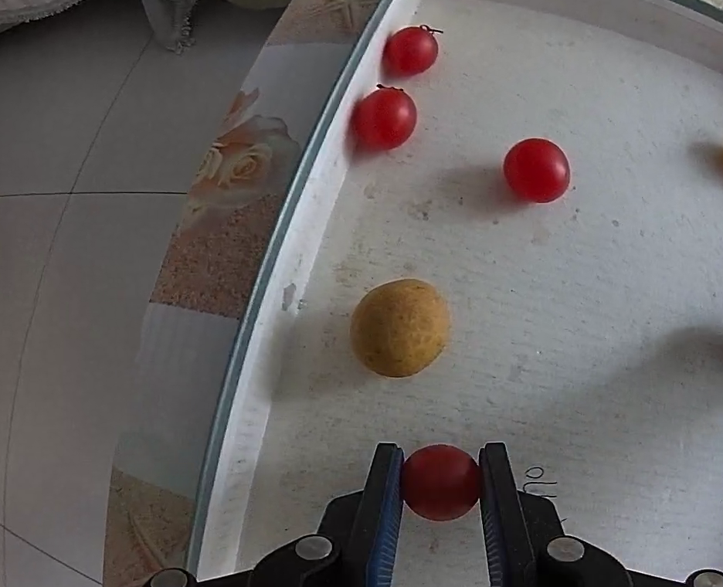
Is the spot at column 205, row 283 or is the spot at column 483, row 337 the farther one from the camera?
The spot at column 205, row 283, it's more distant.
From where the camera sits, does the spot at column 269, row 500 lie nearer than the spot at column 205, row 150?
Yes.
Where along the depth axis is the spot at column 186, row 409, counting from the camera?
Roughly 0.154 meters from the viewpoint.
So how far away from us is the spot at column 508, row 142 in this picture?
That's 0.163 meters.
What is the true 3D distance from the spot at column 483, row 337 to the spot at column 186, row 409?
It's about 0.102 meters.
